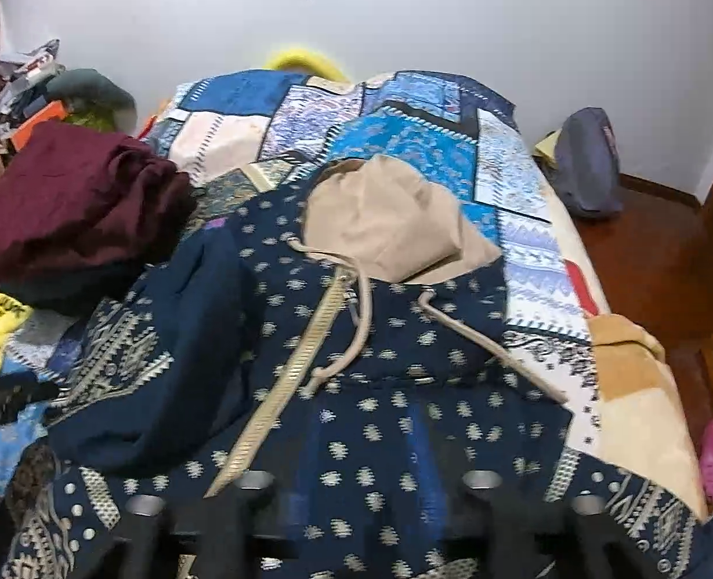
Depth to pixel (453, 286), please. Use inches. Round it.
around 12 inches
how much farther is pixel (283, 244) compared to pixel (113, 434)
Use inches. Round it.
around 5 inches
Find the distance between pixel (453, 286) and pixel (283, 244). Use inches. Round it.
around 6 inches
